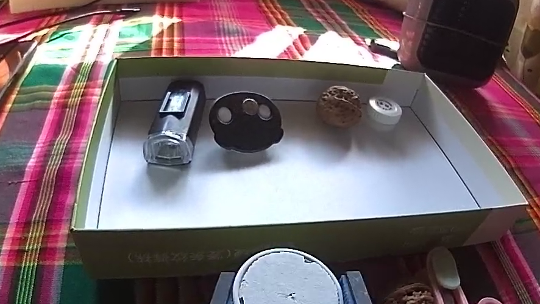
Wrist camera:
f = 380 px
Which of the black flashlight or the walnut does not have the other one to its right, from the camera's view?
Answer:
The walnut
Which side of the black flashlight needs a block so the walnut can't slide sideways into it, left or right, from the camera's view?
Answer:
Right
